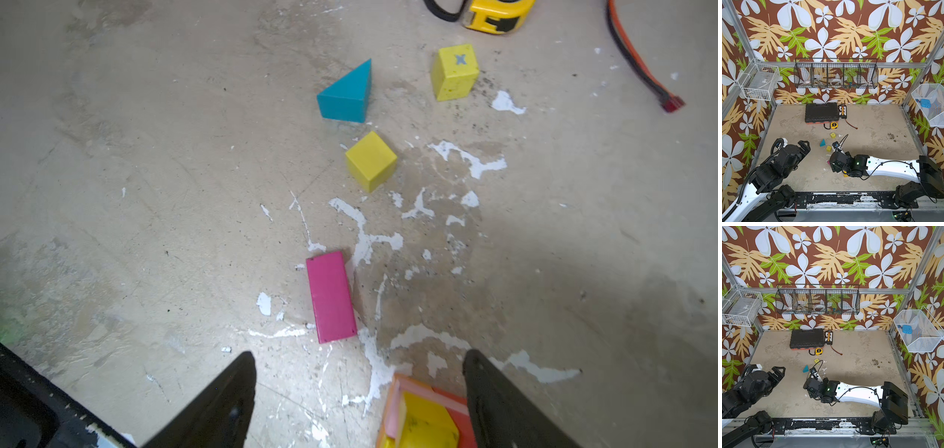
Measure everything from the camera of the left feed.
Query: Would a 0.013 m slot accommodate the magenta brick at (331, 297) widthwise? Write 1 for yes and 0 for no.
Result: 0
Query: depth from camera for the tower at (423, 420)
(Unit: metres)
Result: About 0.134 m
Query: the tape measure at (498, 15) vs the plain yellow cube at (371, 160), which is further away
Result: The tape measure
